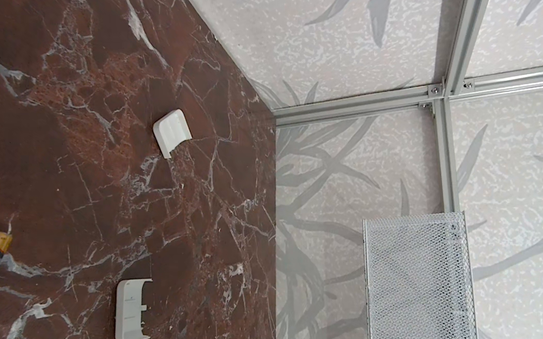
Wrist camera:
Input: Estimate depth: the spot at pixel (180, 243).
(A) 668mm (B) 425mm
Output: (B) 425mm
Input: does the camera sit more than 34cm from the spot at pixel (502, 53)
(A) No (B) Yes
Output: (B) Yes
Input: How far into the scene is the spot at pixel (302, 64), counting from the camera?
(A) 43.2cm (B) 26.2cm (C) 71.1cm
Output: (C) 71.1cm
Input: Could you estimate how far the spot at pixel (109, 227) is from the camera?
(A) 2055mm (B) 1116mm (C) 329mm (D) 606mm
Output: (C) 329mm
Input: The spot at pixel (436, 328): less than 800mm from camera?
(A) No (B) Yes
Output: (B) Yes
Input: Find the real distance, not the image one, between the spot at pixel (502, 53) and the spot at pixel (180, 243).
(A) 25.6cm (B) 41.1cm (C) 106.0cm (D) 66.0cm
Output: (D) 66.0cm
